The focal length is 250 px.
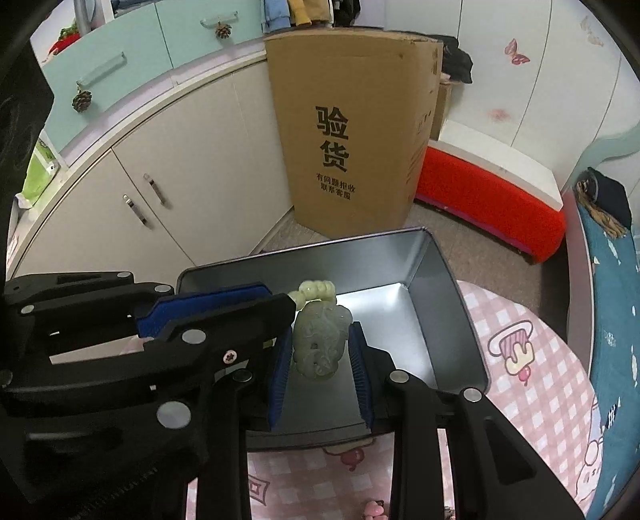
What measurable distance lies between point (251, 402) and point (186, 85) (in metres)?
0.700

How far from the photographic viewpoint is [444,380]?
12.9 cm

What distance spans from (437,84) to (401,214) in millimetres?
516

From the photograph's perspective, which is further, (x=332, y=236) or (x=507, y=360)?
(x=332, y=236)

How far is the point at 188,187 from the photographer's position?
582 mm

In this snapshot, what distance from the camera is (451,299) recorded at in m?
0.114

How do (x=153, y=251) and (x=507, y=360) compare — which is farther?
(x=153, y=251)

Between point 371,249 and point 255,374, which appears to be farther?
point 371,249

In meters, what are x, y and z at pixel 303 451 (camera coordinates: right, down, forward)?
(-0.012, 0.118, 0.127)

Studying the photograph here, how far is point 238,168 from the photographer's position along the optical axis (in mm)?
716

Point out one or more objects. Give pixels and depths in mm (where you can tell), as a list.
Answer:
- carved pale green jade pendant (322, 340): 117 mm
- tall cardboard box (352, 132): 614 mm
- pink checked cloth (532, 384)
- beads (316, 289): 137 mm

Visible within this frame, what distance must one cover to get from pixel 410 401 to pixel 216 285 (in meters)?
0.119

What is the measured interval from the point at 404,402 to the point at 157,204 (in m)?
0.666

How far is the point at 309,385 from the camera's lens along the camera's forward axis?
0.487ft

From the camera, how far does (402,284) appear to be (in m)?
0.182

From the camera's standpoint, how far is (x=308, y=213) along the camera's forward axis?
104.9 cm

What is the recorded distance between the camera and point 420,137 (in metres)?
0.606

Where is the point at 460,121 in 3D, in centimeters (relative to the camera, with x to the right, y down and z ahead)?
(69.9, -73.7, 94.0)
